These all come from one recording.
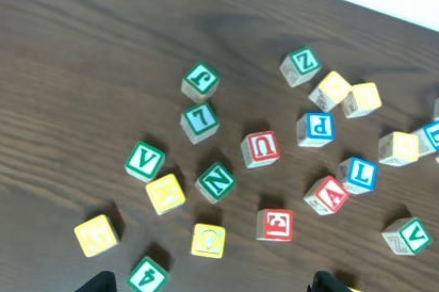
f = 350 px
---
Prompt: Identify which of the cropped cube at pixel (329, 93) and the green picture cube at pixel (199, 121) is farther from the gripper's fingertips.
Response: The cropped cube.

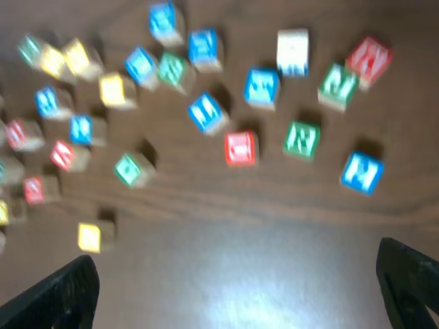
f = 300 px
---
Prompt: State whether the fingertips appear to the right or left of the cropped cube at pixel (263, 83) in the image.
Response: Left.

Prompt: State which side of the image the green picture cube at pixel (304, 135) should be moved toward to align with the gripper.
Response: Left.

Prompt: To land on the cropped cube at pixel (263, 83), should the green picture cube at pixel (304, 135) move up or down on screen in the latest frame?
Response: Up.

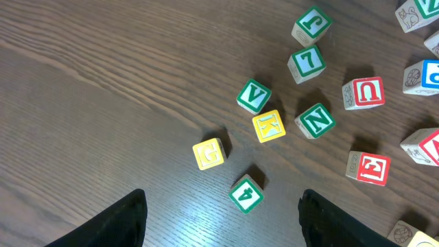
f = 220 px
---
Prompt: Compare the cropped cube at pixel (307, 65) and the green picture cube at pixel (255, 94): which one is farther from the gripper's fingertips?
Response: The cropped cube.

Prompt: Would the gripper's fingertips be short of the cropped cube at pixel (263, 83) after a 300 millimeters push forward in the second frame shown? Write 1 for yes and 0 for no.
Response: 0

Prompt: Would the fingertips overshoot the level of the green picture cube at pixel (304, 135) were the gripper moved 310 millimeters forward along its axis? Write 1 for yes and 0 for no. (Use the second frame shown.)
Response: 1

